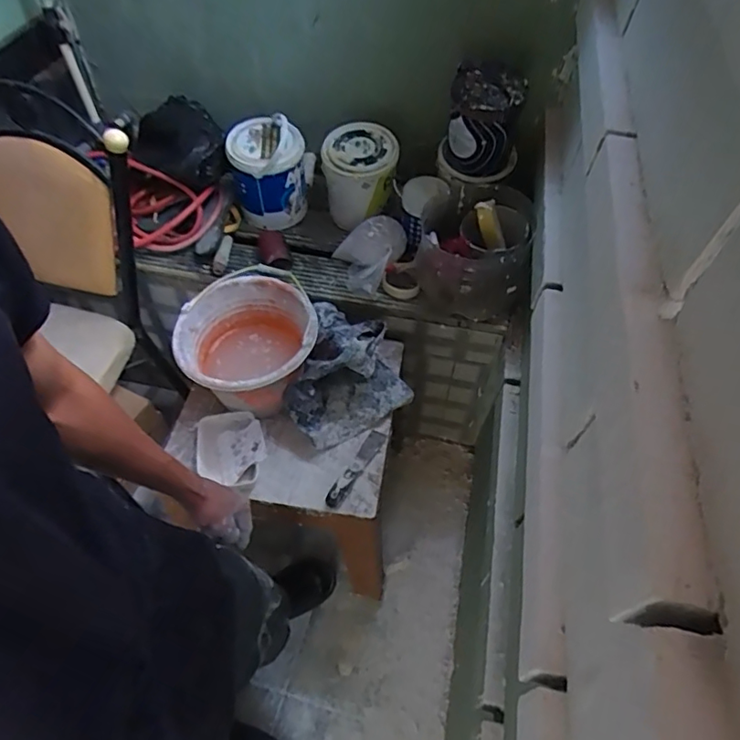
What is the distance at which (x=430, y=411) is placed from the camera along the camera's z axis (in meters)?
1.534

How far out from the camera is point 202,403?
1.182 m

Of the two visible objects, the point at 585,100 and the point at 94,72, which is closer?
the point at 585,100

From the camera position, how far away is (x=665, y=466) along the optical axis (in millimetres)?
454

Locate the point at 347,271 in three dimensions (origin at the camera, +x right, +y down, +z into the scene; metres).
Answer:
(-0.052, -0.227, 1.283)

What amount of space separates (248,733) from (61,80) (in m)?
1.494

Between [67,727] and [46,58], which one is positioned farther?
[46,58]

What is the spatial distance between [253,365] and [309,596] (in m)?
0.599

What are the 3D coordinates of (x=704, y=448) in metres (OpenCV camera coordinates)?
(0.256, 0.060, 0.424)

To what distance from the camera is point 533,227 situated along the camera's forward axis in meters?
1.117

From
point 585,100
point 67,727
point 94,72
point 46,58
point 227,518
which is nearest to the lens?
point 67,727

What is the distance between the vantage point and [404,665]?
1321mm

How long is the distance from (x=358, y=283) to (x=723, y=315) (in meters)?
0.852

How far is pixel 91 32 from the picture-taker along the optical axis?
4.239 feet

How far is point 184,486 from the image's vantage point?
0.629m

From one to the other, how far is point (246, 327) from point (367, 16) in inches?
29.93

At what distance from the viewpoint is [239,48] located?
4.205 feet

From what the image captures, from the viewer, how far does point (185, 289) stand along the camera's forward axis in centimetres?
130.2

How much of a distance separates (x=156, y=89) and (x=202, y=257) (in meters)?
0.449

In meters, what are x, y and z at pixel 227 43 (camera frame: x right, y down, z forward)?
(-0.329, -0.751, 1.276)

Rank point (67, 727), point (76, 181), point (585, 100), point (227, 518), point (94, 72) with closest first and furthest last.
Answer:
point (67, 727)
point (227, 518)
point (585, 100)
point (76, 181)
point (94, 72)

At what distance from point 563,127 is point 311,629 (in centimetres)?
128.8

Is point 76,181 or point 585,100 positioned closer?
point 585,100
